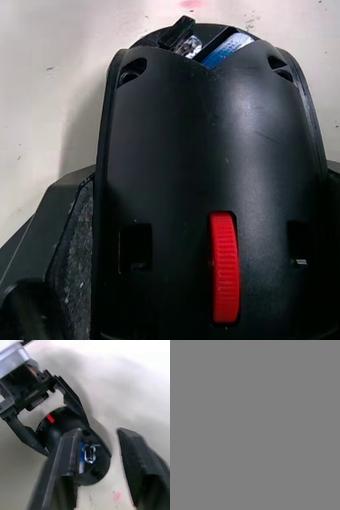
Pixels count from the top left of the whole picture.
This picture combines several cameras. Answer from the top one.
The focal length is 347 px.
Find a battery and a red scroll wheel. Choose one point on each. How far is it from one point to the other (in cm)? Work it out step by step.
Battery: at (224, 49), depth ≈ 10.7 cm
Red scroll wheel: at (224, 280), depth ≈ 6.8 cm
Offset in the image plane ≈ 5.5 cm
Depth offset = 10.7 − 6.8 = 3.9 cm
Straight-line distance = √(offset in the image plane² + depth offset²) = √(5.5² + 3.9²) = 6.7 cm
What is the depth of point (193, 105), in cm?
8.9
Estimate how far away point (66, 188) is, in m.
0.076
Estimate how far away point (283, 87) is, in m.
0.098
